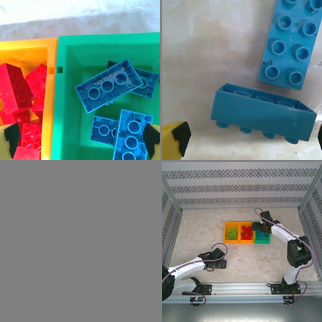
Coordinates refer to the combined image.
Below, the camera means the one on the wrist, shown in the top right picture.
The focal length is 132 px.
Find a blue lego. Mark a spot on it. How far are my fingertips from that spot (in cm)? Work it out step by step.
Where the fingertips would meet: pixel (253, 128), depth ≈ 9.4 cm
Blue lego: pixel (263, 115), depth ≈ 7.9 cm
Forward = object depth − fingertip depth = 7.9 − 9.4 = -1.5 cm
Right of the fingertips ≈ 0.6 cm
Down from the fingertips ≈ -1.4 cm
Total distance = √(forward² + right² + down²) = √((-1.5)² + 0.6² + (-1.4)²) = 2.1 cm
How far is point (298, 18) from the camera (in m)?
0.09
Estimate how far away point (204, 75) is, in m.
0.11
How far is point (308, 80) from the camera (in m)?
0.11
